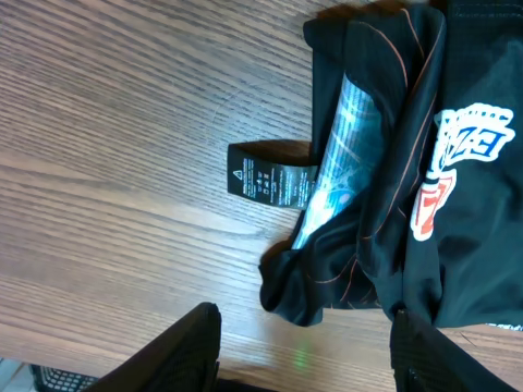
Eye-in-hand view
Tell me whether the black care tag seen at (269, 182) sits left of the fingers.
Yes.

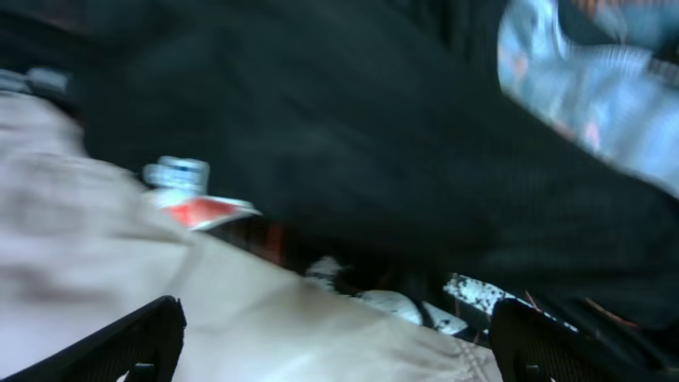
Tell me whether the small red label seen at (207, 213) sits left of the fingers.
Yes.

